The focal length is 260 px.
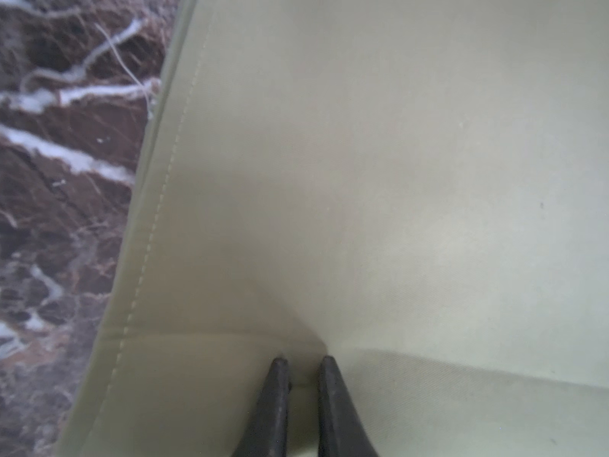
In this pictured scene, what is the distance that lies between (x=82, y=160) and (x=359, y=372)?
0.12 metres

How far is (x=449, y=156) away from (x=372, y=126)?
31 millimetres

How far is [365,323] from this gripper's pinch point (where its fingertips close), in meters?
0.03

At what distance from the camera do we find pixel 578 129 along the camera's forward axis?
10.3 cm

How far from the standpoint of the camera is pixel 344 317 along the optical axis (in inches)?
3.92

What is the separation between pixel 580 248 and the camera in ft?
0.33

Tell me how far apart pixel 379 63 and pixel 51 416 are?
16.5cm

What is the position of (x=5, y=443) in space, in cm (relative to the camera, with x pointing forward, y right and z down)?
(8.5, -10.1, 6.8)

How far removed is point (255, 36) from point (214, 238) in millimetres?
71

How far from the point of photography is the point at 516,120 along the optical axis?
0.327 feet

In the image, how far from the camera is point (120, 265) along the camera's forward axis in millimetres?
90

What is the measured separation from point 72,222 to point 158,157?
0.119 feet

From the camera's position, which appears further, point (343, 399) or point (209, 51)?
point (209, 51)

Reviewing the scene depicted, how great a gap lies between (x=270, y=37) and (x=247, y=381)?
11.8 centimetres

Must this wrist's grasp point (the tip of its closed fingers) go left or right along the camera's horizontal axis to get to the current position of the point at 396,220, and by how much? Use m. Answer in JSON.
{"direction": "right", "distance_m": 0.036}

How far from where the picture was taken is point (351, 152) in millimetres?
95

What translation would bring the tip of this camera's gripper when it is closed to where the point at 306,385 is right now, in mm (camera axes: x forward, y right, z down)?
(3, 2, 5)

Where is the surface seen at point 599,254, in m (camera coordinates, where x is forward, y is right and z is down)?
(0.102, 0.116, 0.009)

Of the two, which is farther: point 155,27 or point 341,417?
point 155,27

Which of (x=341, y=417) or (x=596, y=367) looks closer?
(x=341, y=417)

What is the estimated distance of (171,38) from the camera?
0.307 feet

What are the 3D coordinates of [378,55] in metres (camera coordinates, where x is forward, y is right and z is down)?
(0.095, 0.027, -0.060)

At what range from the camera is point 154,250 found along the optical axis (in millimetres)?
91

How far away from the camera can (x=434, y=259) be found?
3.79 inches
